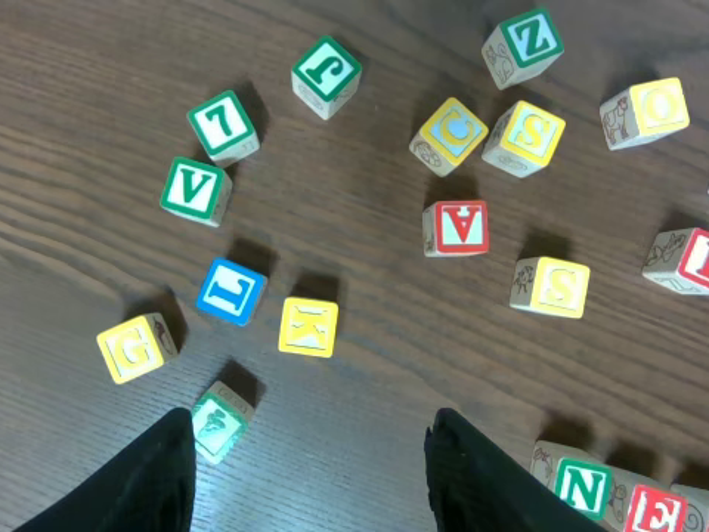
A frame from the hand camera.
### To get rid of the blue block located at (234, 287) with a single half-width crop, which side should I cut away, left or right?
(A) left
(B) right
A

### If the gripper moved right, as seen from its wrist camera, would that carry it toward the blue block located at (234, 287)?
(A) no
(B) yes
A

